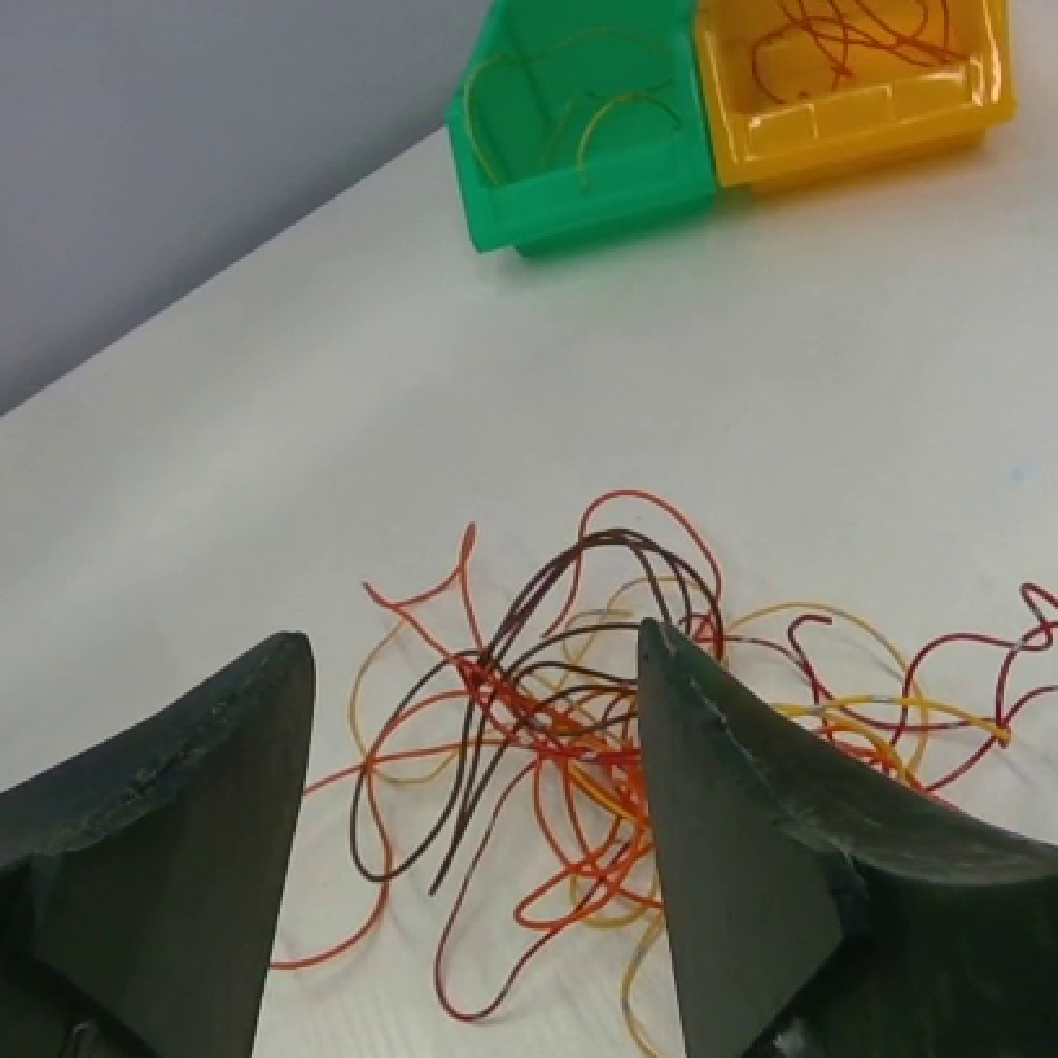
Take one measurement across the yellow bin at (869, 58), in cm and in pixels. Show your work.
True size ~ 12.1 cm
Edge pixels: (700, 54), (1004, 4)
Size in pixels = sqrt((1004 - 700)**2 + (54 - 4)**2) = 308 px
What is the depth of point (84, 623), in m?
0.464
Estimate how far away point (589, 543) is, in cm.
37.2
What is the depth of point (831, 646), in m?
0.308
